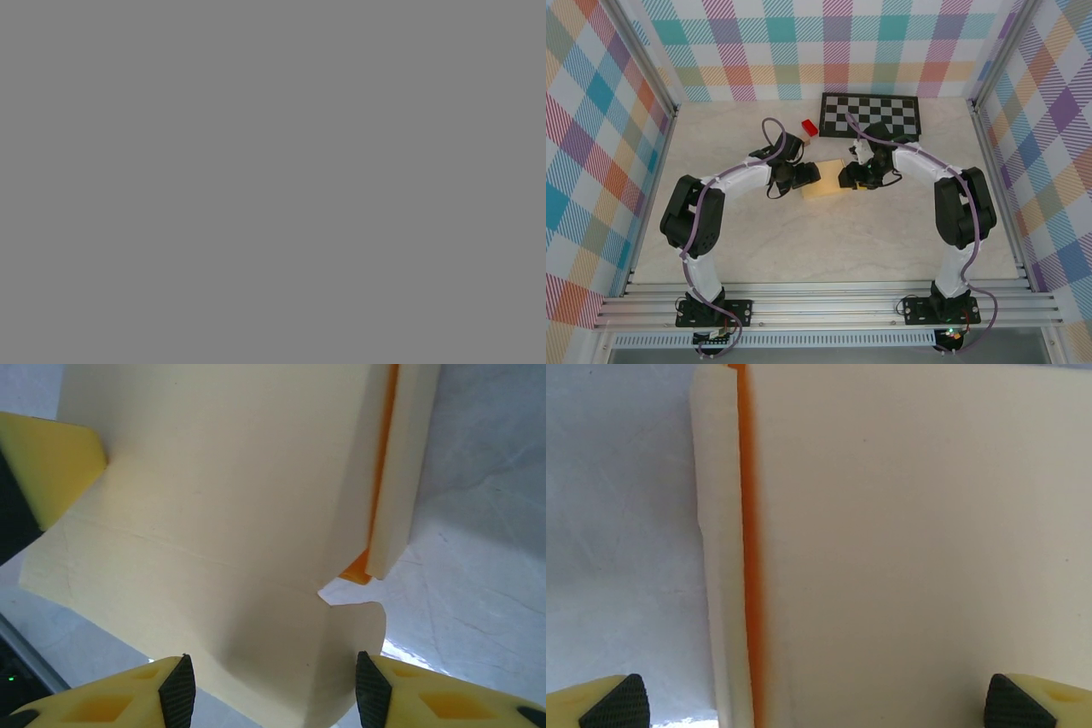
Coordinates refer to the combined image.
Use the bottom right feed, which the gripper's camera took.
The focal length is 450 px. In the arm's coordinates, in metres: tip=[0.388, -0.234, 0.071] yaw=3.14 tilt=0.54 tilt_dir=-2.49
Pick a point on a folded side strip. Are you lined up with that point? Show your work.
Folded side strip: at (728, 574)
Going straight down, the gripper lands at: (815, 698)
Error right in the picture ≈ -0.015 m
Error up in the picture ≈ 0.027 m
Picture right, in the arm's axes = (cos(yaw), sin(yaw)) = (cos(3.14), sin(3.14)) = (-1.000, 0.002)
Picture up, in the arm's axes = (-sin(yaw), cos(yaw)) = (-0.002, -1.000)
Move = error right × picture right + error up × picture up = -0.015 × (-1.000, 0.002) + 0.027 × (-0.002, -1.000) = (0.015, -0.027) m
New position = tip + move = (0.388, -0.234) + (0.015, -0.027) = (0.403, -0.261) m
Distance to move = √(0.015² + (-0.027)²) = 0.031 m
Lined up (within 0.02 m)? 0.031 ≥ 0.02, so no
